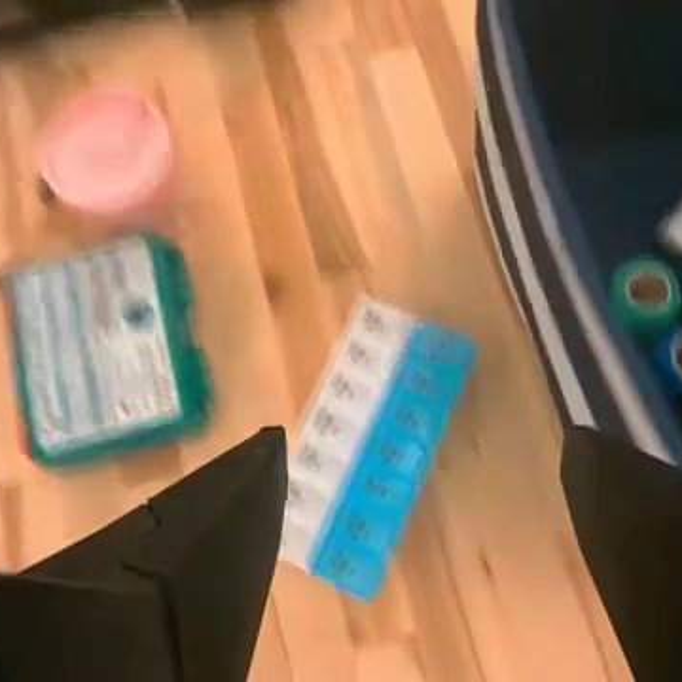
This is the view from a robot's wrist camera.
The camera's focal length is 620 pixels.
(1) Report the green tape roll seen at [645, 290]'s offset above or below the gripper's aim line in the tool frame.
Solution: Down 5.7 cm.
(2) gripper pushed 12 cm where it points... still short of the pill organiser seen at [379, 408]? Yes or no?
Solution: Yes.
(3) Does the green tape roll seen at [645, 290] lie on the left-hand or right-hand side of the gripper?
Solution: Right.
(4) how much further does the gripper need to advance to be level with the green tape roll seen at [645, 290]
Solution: 31.2 cm.
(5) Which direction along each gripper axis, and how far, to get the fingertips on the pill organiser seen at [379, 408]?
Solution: Left 0.2 cm, down 13.2 cm and forward 28.4 cm.
